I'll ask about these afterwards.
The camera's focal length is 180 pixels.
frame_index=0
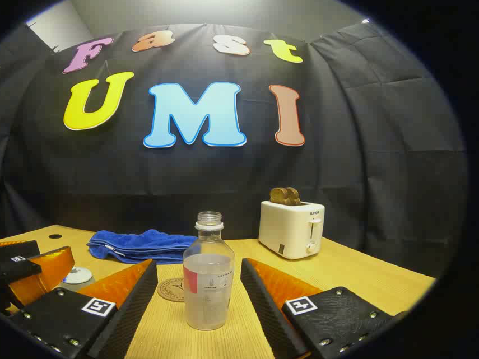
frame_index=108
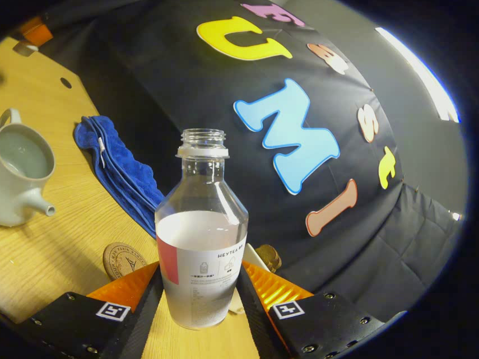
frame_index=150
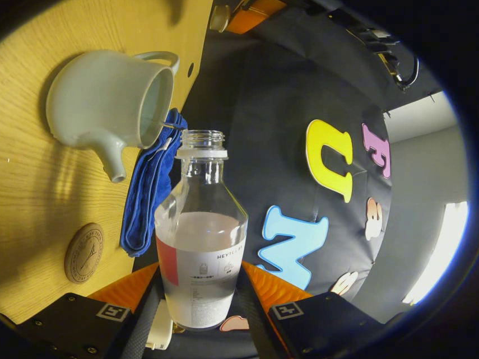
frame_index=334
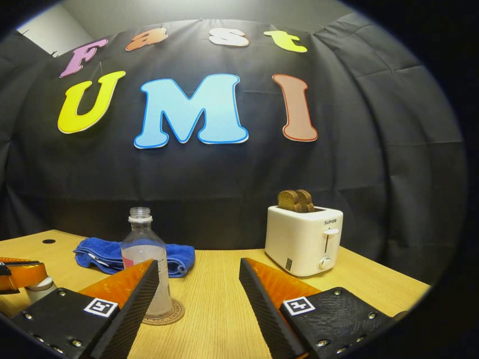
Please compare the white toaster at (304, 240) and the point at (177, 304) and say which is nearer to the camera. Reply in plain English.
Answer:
From the camera's viewpoint, the closer of the white toaster at (304, 240) and the point at (177, 304) is the point at (177, 304).
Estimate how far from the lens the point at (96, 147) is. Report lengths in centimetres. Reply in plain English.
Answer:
In this image, the depth of the point at (96, 147) is roughly 48.8 cm.
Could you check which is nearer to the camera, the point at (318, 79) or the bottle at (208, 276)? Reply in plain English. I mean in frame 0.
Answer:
Looking at the point at (318, 79) and the bottle at (208, 276), the camera sits closer to the bottle at (208, 276).
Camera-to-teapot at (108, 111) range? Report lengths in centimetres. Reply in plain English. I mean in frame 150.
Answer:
In camera coordinates, the teapot at (108, 111) has a depth of 7.9 cm.
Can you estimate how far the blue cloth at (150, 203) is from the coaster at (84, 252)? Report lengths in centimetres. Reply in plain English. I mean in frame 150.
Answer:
The Euclidean distance from the coaster at (84, 252) to the blue cloth at (150, 203) measures 15.6 cm.
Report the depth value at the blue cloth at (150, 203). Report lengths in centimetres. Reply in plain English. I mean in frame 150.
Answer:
The blue cloth at (150, 203) has a depth from the camera of 28.1 cm.
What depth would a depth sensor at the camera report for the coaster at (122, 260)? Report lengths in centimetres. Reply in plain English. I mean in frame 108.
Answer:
The depth of the coaster at (122, 260) is 17.6 cm.
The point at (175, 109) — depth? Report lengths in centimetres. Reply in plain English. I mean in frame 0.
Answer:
The camera is separated from the point at (175, 109) by 58.1 cm.
